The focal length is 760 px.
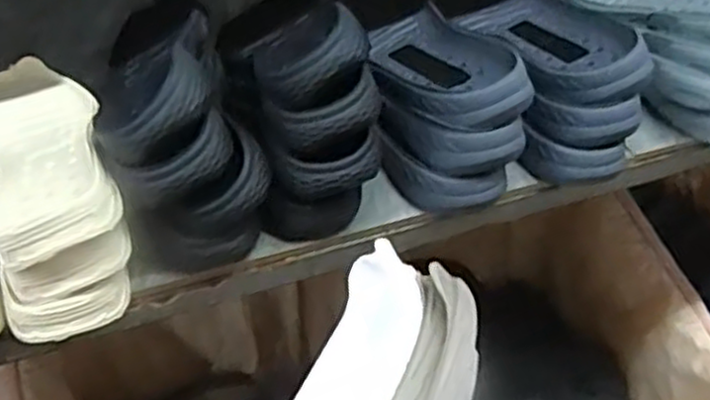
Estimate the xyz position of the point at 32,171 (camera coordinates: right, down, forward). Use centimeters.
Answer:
(-25.3, -2.2, 59.3)

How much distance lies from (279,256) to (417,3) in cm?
34.6

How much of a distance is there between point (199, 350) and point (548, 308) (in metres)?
0.646

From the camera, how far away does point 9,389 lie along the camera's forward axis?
1.274 metres

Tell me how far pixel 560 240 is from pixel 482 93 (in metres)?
0.775

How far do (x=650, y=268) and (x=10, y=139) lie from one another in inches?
37.40

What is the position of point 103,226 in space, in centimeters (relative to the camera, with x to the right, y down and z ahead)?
(-16.9, 1.8, 50.8)

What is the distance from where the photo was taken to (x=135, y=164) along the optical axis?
525 millimetres

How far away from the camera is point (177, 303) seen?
0.614 metres

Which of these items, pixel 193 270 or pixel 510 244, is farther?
pixel 510 244

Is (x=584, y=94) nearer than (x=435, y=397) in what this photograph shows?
No

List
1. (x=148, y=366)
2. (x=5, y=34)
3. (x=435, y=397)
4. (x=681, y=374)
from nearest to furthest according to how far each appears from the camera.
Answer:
1. (x=435, y=397)
2. (x=5, y=34)
3. (x=681, y=374)
4. (x=148, y=366)

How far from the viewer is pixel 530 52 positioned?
0.735 meters

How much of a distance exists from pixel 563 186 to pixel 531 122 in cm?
7.5

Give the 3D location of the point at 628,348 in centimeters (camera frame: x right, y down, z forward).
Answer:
(44.7, 24.2, 123.9)

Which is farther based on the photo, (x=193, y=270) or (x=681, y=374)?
(x=681, y=374)

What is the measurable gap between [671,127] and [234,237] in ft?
1.472

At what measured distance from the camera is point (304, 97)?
0.549 meters

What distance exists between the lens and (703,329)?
3.684 feet

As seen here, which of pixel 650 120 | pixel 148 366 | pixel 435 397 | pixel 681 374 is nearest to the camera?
pixel 435 397

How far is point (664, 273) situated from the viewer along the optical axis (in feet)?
3.871

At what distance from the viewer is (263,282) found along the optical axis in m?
0.638

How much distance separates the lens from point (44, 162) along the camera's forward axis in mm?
598
